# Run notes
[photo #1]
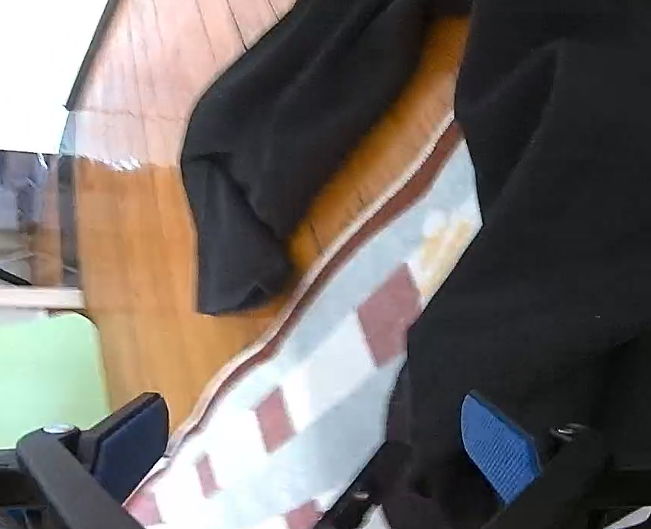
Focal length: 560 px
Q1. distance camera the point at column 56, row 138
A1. Maybe 72 inches.

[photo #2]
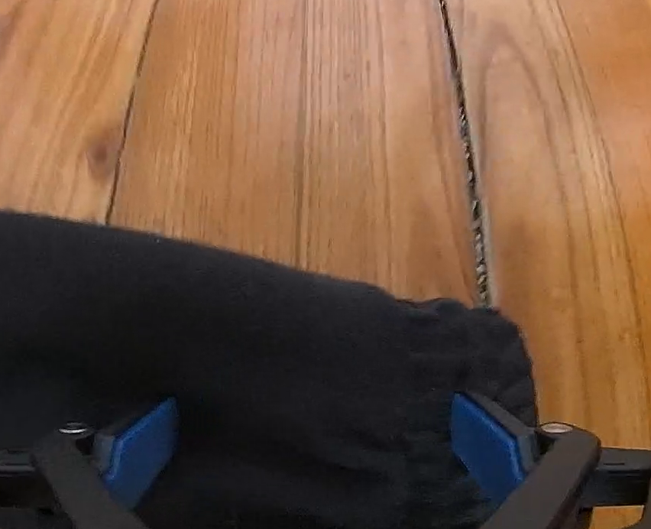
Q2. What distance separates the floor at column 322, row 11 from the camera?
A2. The depth is 11 inches.

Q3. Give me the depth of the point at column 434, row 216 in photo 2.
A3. Somewhere near 9 inches.

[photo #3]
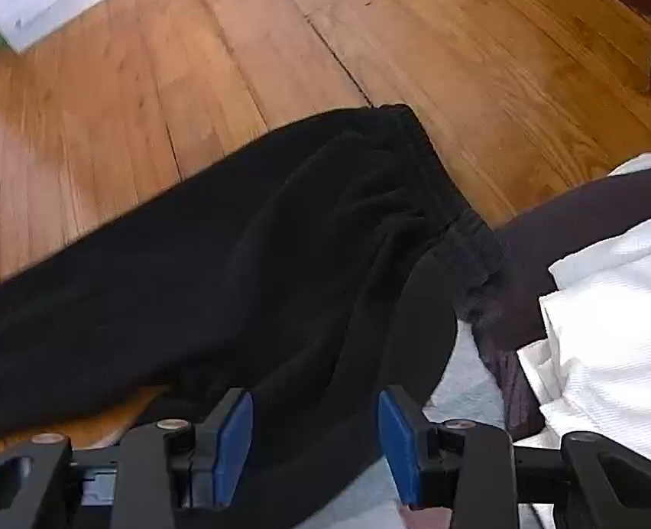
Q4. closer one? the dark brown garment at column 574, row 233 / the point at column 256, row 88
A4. The dark brown garment at column 574, row 233 is in front.

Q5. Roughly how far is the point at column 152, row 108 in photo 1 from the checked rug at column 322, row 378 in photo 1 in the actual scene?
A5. 26 inches or so.

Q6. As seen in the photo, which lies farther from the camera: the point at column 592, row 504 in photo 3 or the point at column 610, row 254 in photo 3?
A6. The more distant is the point at column 610, row 254 in photo 3.

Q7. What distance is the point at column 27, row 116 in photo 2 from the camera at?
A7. 9 inches from the camera.

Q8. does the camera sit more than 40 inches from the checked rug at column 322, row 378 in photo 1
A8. No.

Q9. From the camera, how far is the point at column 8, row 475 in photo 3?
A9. 3 inches, roughly.

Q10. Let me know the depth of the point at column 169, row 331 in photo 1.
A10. Looks like 32 inches.

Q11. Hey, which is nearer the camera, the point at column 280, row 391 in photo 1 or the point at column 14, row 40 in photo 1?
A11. The point at column 280, row 391 in photo 1 is the nearer one.

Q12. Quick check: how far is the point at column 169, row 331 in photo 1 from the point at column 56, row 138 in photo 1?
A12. Roughly 54 inches.

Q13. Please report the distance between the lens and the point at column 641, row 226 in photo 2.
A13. Estimated at 10 inches.

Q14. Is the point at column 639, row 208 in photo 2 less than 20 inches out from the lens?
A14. Yes.

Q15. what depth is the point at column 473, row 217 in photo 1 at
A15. 14 inches, roughly.

